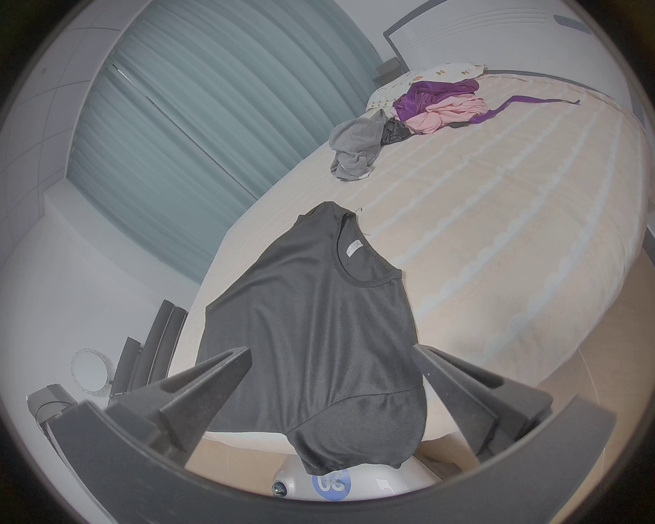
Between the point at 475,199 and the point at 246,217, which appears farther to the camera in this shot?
the point at 246,217

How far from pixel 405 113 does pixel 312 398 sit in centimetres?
66.8

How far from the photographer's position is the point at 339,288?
0.27 m

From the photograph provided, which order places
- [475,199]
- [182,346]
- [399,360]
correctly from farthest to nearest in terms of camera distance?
[182,346] → [475,199] → [399,360]

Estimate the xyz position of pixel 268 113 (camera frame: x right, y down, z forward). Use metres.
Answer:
(-0.489, -1.232, 1.154)

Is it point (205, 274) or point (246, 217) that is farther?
point (205, 274)

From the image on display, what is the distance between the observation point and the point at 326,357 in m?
0.21

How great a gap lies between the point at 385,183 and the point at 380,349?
0.34 m

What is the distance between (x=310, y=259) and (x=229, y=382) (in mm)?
298

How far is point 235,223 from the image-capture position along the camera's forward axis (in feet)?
4.60

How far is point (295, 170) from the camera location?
3.578ft

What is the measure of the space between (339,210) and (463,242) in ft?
0.85

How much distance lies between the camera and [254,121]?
3.848 feet

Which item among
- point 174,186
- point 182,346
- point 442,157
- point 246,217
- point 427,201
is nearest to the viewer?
point 427,201

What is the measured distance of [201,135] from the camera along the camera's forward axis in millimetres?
1134

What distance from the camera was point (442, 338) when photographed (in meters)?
0.15

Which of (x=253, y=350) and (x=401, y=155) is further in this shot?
(x=401, y=155)

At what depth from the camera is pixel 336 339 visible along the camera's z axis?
22.0cm

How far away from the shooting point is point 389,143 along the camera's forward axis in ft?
1.52

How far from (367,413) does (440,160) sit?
433 mm

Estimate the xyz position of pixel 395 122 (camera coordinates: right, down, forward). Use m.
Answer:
(0.212, -0.435, 0.442)

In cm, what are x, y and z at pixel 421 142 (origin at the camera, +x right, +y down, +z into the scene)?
(24.3, -30.9, 36.9)

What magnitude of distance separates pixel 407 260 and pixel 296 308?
19.8 cm
